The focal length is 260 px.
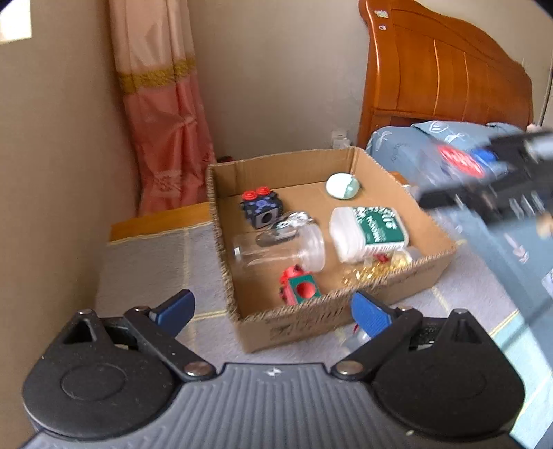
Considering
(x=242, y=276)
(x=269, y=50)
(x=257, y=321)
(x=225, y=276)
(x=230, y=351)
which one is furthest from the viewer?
(x=269, y=50)

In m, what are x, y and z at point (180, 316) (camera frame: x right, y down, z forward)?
(-0.045, 0.042, 0.116)

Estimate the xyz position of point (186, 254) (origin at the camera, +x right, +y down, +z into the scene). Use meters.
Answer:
(-0.117, 0.031, 0.333)

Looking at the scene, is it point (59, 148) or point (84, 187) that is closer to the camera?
point (59, 148)

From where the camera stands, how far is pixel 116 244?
0.345 metres

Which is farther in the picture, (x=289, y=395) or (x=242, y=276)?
(x=242, y=276)

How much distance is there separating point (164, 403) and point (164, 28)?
27.62 inches

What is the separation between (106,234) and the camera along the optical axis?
463 mm

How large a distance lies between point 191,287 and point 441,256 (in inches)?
11.34

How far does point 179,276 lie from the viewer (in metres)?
0.306

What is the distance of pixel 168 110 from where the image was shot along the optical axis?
609 mm

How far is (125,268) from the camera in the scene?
0.311 meters

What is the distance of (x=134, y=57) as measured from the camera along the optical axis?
46.2 centimetres

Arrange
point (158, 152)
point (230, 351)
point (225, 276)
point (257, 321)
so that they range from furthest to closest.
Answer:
point (158, 152), point (230, 351), point (225, 276), point (257, 321)

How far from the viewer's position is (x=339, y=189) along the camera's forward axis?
0.385 metres

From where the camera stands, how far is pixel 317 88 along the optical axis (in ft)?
3.239

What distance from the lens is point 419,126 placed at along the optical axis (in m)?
0.927

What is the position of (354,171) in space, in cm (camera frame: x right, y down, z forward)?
(14.4, -10.7, 43.1)

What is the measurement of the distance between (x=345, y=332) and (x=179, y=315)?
0.658 feet

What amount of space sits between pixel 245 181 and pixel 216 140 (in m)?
0.748

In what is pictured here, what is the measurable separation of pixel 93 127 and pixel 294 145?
90.7cm

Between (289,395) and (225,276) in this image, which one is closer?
(289,395)

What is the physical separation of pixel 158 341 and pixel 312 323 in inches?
7.01
